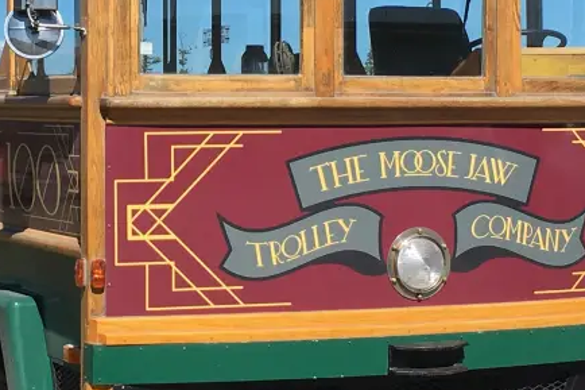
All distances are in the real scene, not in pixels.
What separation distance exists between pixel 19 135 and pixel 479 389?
6.51 ft

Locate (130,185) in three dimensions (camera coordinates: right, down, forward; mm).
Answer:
(-551, -31, 5271)

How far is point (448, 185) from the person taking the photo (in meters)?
5.68

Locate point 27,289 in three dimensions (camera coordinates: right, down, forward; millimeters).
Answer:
(-1016, 364, 5949)

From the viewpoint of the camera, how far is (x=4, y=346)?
580 centimetres

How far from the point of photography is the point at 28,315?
5787 millimetres

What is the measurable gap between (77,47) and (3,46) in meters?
0.88

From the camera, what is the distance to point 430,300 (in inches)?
224

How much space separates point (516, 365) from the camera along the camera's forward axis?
5.77m

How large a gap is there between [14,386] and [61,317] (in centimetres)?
33

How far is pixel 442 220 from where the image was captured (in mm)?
5673

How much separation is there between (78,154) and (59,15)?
0.49m

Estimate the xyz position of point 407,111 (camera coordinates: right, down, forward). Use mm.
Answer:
(411, -300, 5611)

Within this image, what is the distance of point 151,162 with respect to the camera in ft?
17.4

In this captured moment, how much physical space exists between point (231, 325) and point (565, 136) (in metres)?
1.50

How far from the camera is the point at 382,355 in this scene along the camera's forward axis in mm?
5557

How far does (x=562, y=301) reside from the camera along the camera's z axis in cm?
590

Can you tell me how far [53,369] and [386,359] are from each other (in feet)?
3.98
